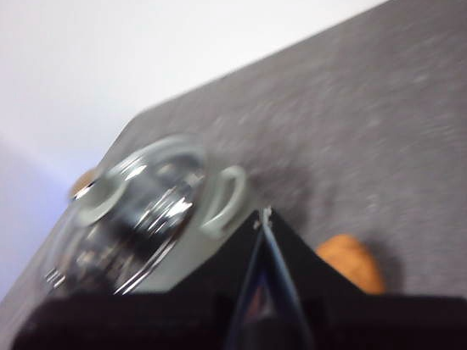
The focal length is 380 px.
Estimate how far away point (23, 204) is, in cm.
141.7
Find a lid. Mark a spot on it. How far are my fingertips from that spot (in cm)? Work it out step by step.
Where the fingertips would meet: pixel (263, 219), depth ≈ 13.4 cm
Lid: pixel (127, 218), depth ≈ 49.4 cm
Ahead = object depth - fingertip depth = 49.4 - 13.4 = 36.0 cm
Right of the fingertips ≈ -17.5 cm
Down from the fingertips ≈ 6.8 cm
Total distance = √(ahead² + right² + down²) = √(36.0² + (-17.5)² + 6.8²) = 40.6 cm
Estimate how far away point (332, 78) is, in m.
0.64
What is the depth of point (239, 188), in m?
0.36
